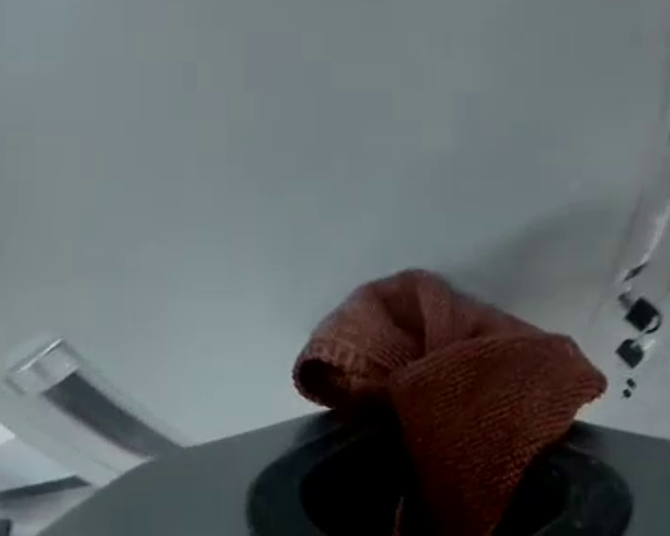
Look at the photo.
<question>How far back from the lens is the surface at (322, 436)? Use m. Round it.</question>
<answer>Approx. 0.07 m.</answer>
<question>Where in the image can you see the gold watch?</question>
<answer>Not in view.</answer>
<question>The red cloth at (459, 386) is how far from the camera? Use m. Round it.</question>
<answer>Approx. 0.07 m.</answer>
